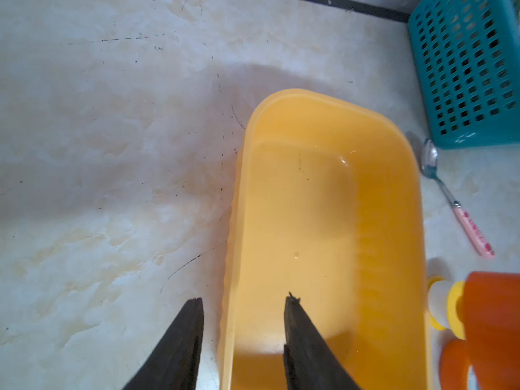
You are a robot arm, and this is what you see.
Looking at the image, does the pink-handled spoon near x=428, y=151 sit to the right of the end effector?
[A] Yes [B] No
[A]
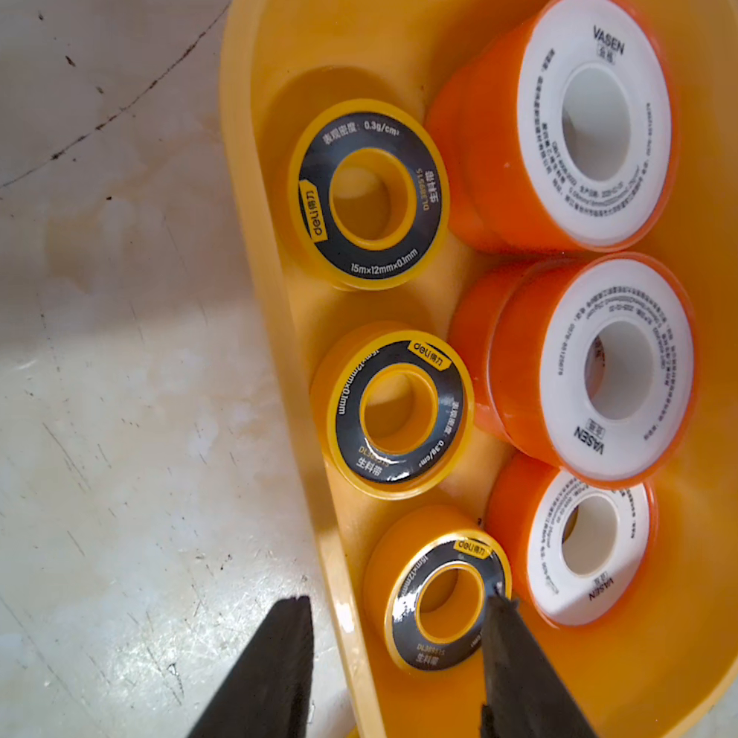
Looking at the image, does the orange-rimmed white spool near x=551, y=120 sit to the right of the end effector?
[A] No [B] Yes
[B]
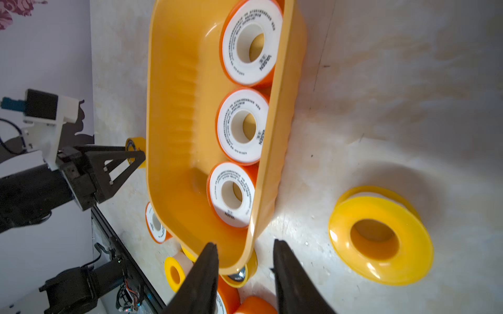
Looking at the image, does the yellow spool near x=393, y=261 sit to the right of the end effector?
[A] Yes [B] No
[A]
